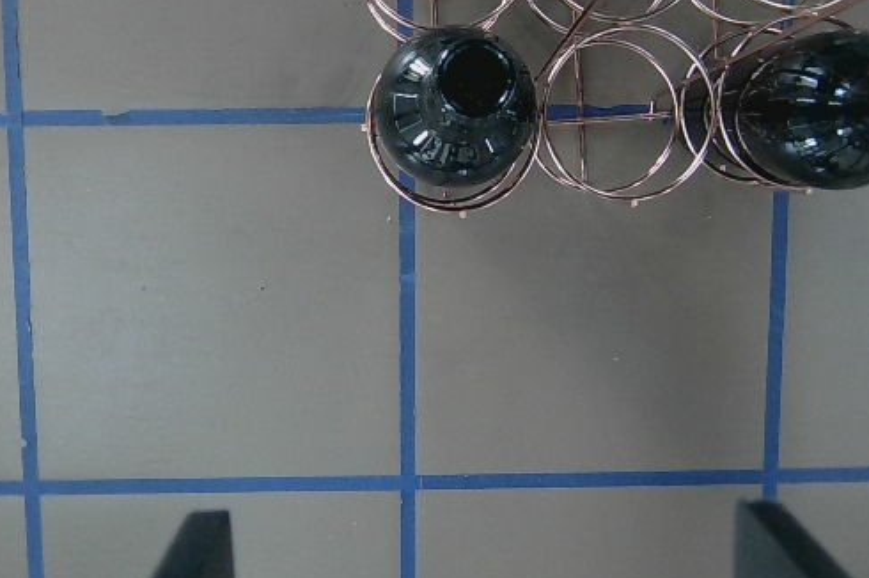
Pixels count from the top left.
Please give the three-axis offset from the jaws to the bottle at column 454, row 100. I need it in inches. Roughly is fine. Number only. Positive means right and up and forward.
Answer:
(+0, +3, +4)
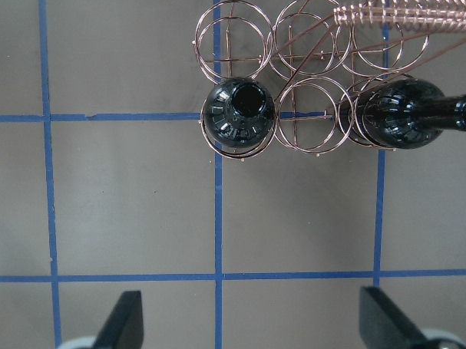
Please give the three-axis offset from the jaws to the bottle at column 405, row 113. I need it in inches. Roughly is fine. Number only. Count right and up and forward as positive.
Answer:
(+6, +4, +7)
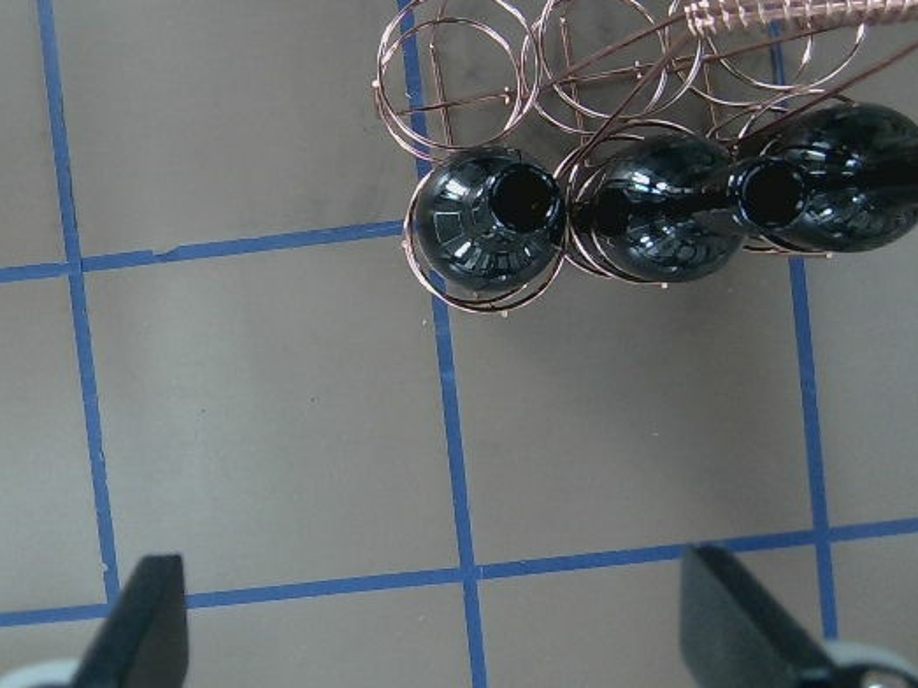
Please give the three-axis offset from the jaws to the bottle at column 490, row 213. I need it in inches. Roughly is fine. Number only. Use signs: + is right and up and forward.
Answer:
(+1, +3, +6)
